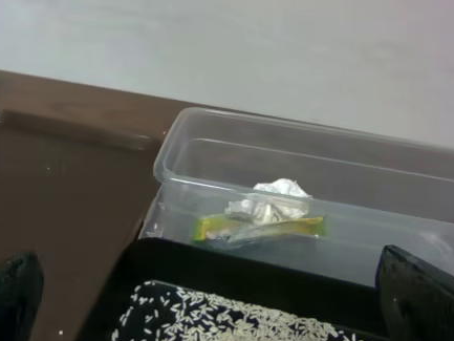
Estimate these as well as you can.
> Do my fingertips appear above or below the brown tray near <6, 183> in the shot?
below
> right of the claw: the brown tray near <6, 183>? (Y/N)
N
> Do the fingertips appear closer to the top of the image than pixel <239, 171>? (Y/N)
N
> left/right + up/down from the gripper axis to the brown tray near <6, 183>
left: 216 mm; down: 111 mm
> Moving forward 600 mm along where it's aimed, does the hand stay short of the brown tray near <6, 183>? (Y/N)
N
